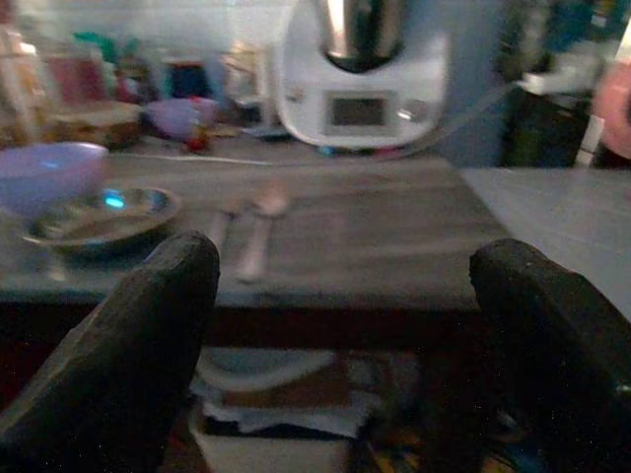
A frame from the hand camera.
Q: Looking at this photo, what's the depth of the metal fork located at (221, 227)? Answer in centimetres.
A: 42.9
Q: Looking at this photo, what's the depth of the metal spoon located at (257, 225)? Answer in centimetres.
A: 43.6
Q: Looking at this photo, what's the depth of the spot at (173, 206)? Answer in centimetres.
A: 42.0
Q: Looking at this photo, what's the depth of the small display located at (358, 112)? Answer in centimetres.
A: 65.9
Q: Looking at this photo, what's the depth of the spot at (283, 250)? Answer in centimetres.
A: 38.8
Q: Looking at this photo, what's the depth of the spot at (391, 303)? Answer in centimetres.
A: 33.4
